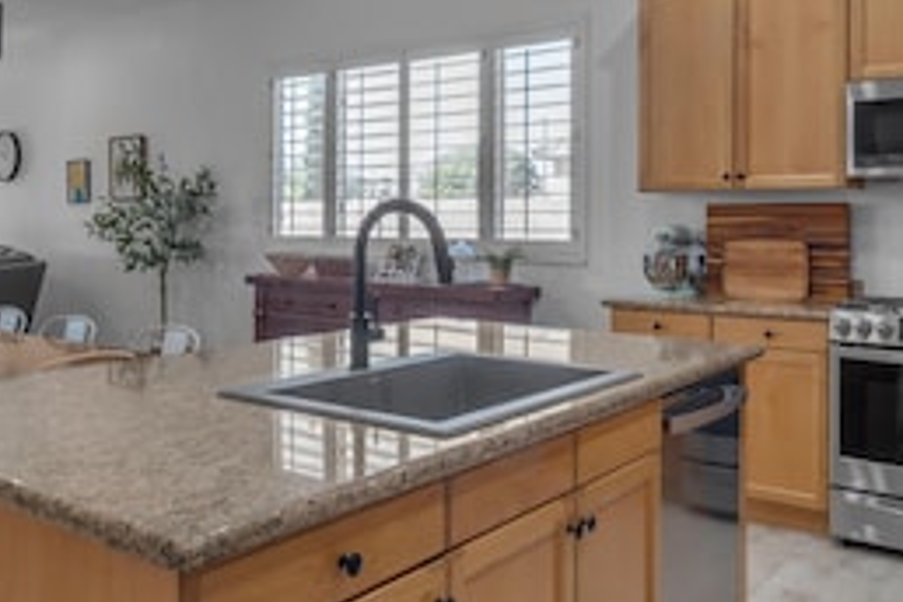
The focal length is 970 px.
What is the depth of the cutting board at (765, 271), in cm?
416.8
